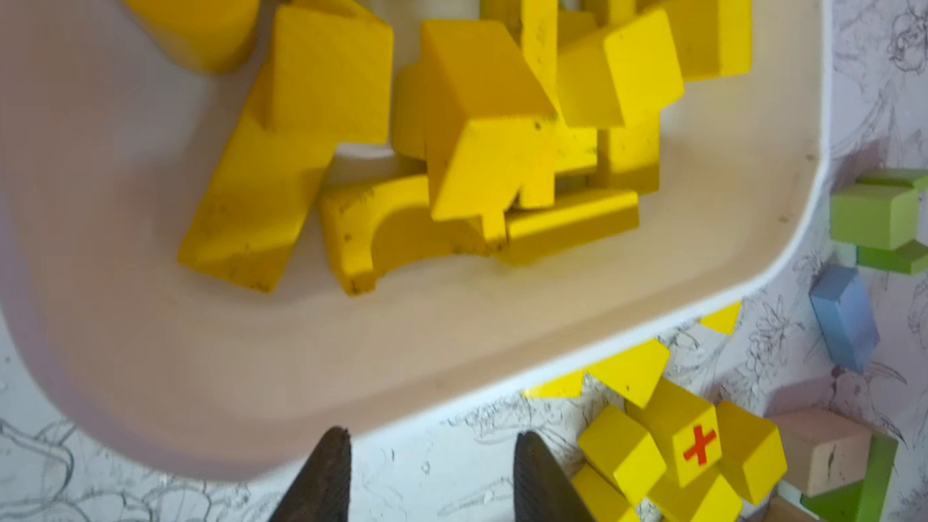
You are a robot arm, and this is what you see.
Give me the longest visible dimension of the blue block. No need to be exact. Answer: 7 cm
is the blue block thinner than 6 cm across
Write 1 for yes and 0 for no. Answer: 1
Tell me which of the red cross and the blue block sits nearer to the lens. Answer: The red cross
